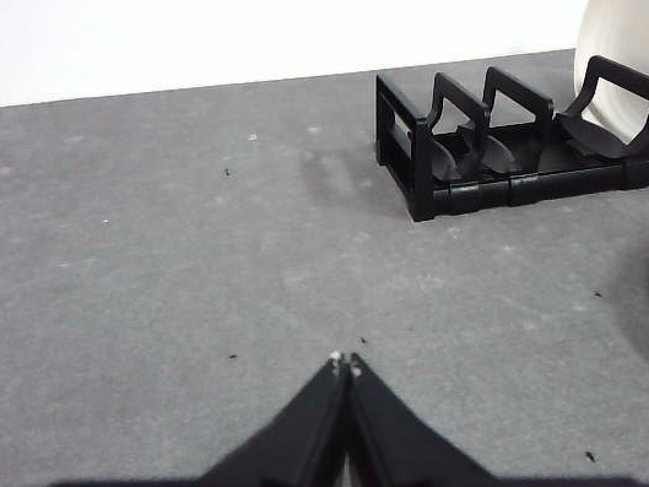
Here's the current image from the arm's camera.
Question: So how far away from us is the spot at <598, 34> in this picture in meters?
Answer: Approximately 0.515 m.

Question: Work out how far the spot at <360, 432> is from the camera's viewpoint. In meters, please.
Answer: The camera is 0.095 m from the spot at <360, 432>.

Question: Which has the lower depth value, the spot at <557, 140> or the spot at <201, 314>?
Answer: The spot at <201, 314>.

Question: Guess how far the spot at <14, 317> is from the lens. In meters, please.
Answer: About 0.354 m from the camera.

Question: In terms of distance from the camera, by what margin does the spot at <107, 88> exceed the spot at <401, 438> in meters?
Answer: By about 0.643 m.

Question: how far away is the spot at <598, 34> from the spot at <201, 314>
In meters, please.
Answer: Looks like 0.439 m.

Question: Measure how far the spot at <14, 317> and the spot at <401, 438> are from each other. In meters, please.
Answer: About 0.336 m, straight-line.

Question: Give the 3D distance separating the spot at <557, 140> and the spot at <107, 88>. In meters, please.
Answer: I get 0.547 m.

